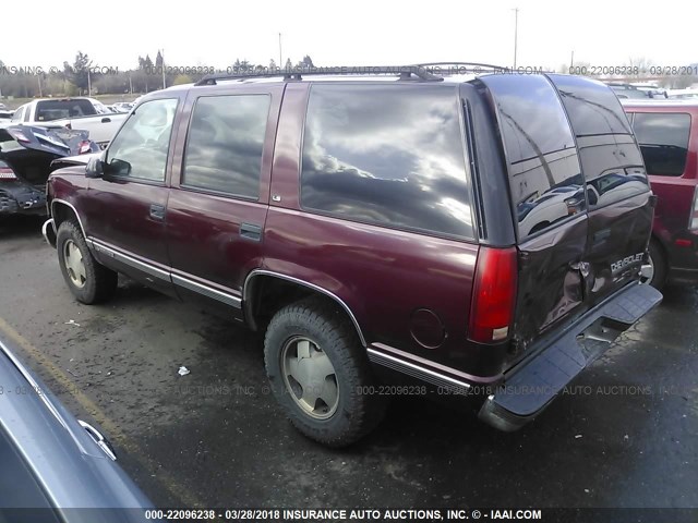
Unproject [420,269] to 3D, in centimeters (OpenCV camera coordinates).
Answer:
(31, 4, 242)

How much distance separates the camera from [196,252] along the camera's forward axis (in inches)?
138

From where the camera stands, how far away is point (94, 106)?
14695mm

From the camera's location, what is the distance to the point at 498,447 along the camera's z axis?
3121mm

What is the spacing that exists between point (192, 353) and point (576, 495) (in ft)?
9.11

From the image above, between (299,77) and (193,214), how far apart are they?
42.0 inches

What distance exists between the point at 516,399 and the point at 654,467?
3.62 feet

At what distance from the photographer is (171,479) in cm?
288

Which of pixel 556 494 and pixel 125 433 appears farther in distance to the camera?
pixel 125 433

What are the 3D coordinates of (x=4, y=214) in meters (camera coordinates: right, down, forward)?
(-4.75, -0.65, 7.72)

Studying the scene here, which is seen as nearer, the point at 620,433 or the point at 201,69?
the point at 620,433

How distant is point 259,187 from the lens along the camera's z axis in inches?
124

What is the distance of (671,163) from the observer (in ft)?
15.6

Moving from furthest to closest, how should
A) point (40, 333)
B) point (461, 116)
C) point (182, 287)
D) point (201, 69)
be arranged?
point (201, 69)
point (40, 333)
point (182, 287)
point (461, 116)

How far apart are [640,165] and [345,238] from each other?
2.09 metres

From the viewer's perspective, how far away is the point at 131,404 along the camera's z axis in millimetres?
3562

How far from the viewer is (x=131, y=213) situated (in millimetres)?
4027

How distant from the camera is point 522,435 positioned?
10.6 feet

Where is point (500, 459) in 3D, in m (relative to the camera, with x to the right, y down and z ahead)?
(0.82, 1.07, 3.02)

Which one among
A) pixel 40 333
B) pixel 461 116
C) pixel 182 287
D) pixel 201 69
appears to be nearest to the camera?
pixel 461 116

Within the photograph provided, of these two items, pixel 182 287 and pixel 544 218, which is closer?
pixel 544 218

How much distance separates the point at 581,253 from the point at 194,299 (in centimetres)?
240

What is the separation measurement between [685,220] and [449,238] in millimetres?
3289
